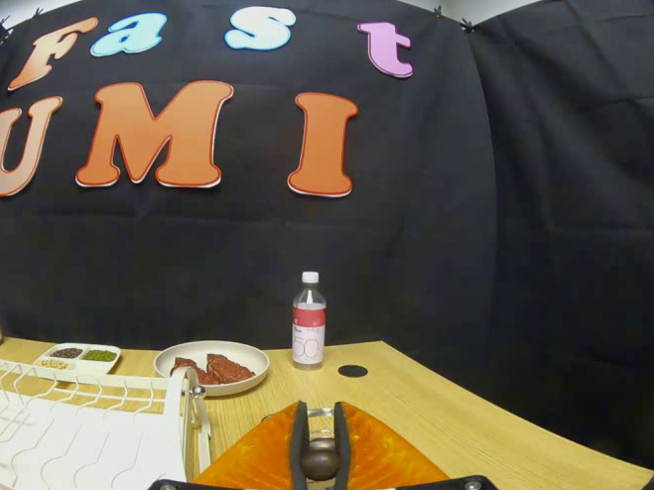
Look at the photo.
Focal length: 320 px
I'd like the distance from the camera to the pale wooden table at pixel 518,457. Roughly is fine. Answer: About 0.23 meters.
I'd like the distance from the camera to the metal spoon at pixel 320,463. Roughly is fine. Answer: About 0.08 meters.
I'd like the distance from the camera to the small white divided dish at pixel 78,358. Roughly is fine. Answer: About 0.40 meters.
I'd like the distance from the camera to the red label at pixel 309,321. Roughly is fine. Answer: About 0.52 meters.
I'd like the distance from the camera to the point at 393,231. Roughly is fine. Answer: About 0.77 meters.
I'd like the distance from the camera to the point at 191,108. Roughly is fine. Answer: About 0.63 meters.
